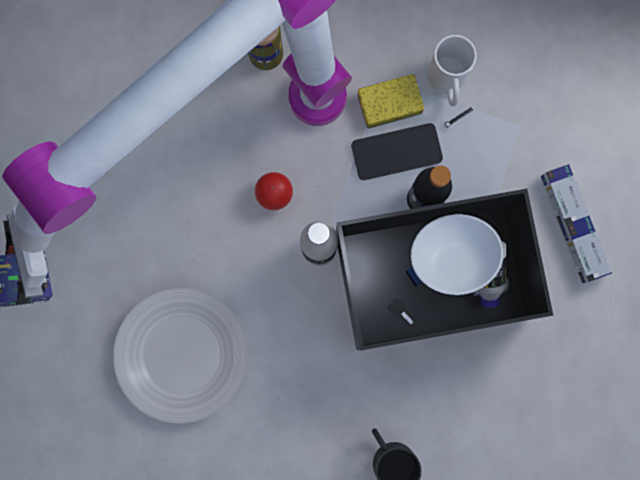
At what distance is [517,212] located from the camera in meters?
1.505

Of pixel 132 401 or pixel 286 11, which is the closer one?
pixel 286 11

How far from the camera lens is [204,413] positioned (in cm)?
154.9

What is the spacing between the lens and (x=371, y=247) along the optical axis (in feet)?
5.238

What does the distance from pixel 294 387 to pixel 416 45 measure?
634 millimetres

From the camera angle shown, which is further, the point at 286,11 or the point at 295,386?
the point at 295,386

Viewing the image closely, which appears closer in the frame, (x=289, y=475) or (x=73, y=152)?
(x=73, y=152)

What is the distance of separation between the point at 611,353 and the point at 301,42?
784 millimetres

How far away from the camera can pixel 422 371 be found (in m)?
1.576

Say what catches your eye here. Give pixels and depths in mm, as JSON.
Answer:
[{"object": "phone", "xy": [397, 151], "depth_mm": 1609}]

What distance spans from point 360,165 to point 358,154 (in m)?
0.020

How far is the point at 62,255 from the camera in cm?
159.9

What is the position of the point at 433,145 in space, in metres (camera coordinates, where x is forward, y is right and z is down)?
(1.610, 0.197, -0.164)

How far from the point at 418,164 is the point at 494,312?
0.285 metres

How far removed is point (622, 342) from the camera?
1581 millimetres

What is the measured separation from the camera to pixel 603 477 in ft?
5.107

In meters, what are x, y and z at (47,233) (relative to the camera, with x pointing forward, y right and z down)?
(1.127, -0.331, -0.008)

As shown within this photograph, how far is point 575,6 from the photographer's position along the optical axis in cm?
164.6
